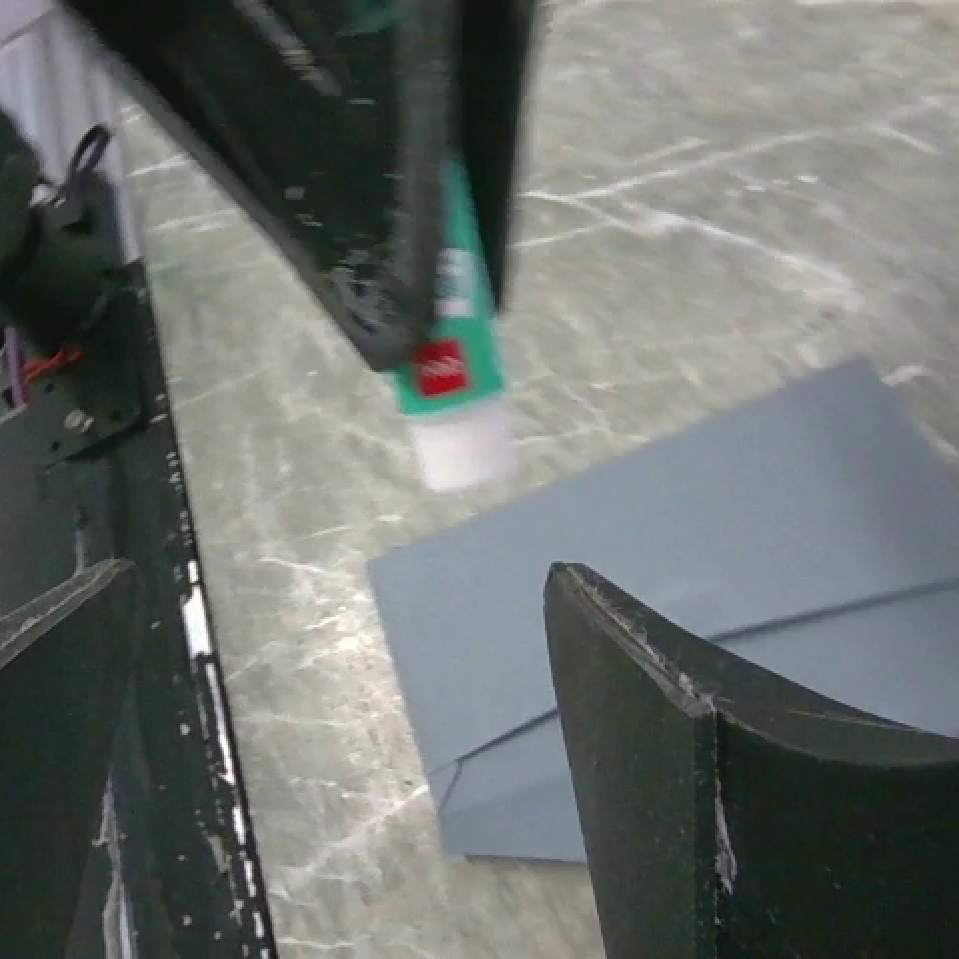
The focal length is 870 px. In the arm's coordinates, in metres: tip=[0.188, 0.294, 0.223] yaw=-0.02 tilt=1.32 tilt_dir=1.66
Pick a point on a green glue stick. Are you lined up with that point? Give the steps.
Green glue stick: pixel (452, 400)
Going straight down, the gripper lands at: (576, 741)
Gap right in the picture ~ 0.023 m (as if seen from straight overhead; perspective puts the point's pixel left of the landing spot)
Gap up in the picture ~ 0.025 m
Picture right, in the arm's axes = (cos(yaw), sin(yaw)) = (cos(-0.02), sin(-0.02)) = (1.000, -0.020)
Picture up, in the arm's axes = (-sin(yaw), cos(yaw)) = (0.020, 1.000)
Move = gap right * picture right + gap up * picture up = 0.023 * (1.000, -0.020) + 0.025 * (0.020, 1.000) = (0.024, 0.025) m
Goal = tip + move = (0.188, 0.294) + (0.024, 0.025) = (0.212, 0.319) m
Distance to move = sqrt(0.024**2 + 0.025**2) = 0.035 m
Lined up (within 0.02 m)? 0.035 >= 0.02, so no
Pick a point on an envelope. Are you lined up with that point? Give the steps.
Envelope: pixel (782, 528)
Going straight down, the gripper lands at: (576, 741)
Gap right in the picture ~ 0.085 m
Gap up in the picture ~ 0.073 m
Picture right, in the arm's axes = (cos(yaw), sin(yaw)) = (cos(-0.02), sin(-0.02)) = (1.000, -0.020)
Picture up, in the arm's axes = (-sin(yaw), cos(yaw)) = (0.020, 1.000)
Move = gap right * picture right + gap up * picture up = 0.085 * (1.000, -0.020) + 0.073 * (0.020, 1.000) = (0.086, 0.071) m
Goal = tip + move = (0.188, 0.294) + (0.086, 0.071) = (0.274, 0.365) m
Distance to move = sqrt(0.086**2 + 0.071**2) = 0.112 m
Lined up (within 0.02 m)? 0.112 >= 0.02, so no
